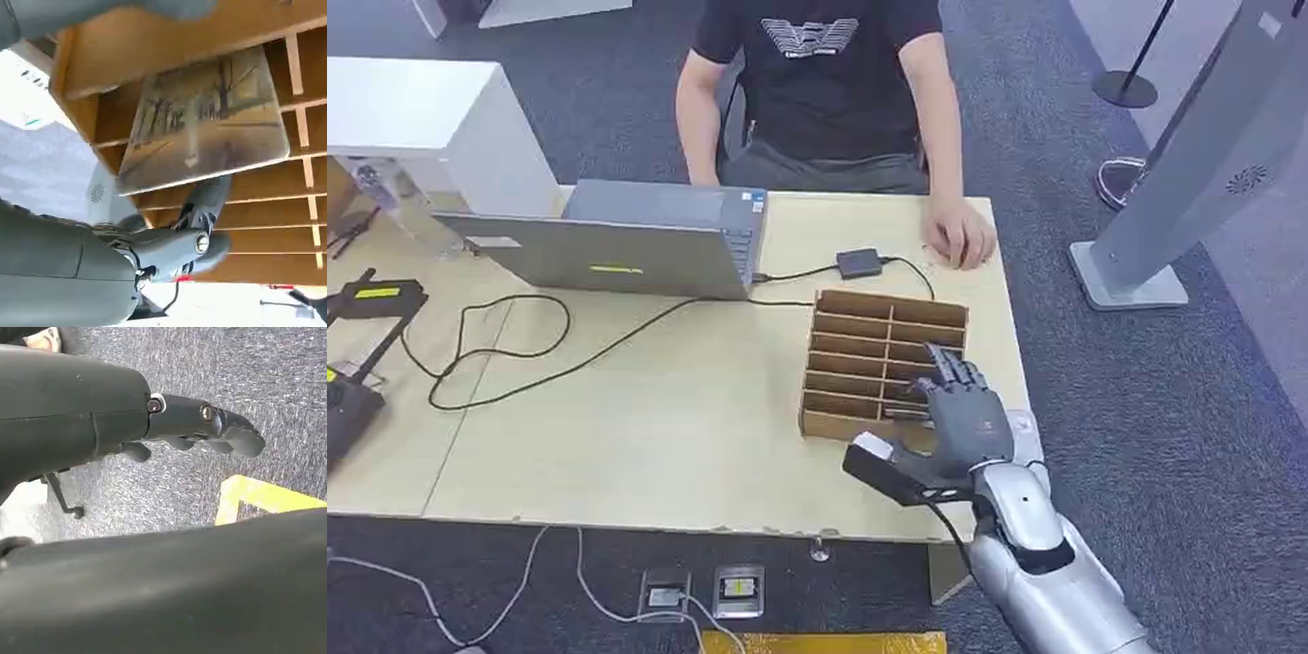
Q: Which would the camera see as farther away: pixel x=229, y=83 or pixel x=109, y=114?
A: pixel x=109, y=114
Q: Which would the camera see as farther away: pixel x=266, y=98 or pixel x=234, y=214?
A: pixel x=234, y=214
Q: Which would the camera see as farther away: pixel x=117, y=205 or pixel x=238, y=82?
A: pixel x=117, y=205
